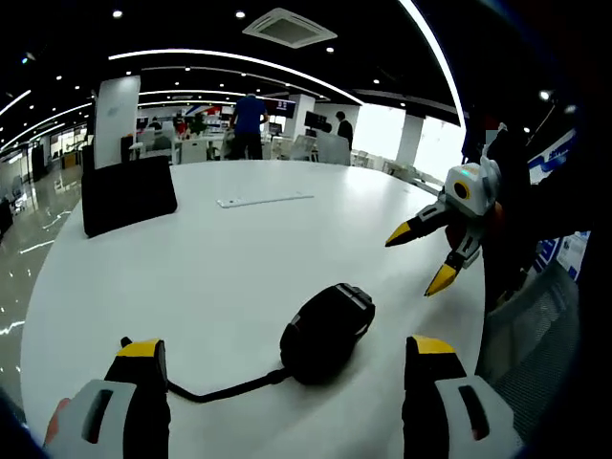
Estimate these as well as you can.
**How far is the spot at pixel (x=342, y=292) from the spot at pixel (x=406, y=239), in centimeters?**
18

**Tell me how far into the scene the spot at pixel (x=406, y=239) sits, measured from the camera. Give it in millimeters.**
265

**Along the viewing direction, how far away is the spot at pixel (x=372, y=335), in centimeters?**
22

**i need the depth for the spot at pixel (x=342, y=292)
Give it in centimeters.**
15

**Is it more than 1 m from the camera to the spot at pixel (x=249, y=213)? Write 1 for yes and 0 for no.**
0

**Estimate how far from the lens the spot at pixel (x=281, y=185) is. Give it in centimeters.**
70

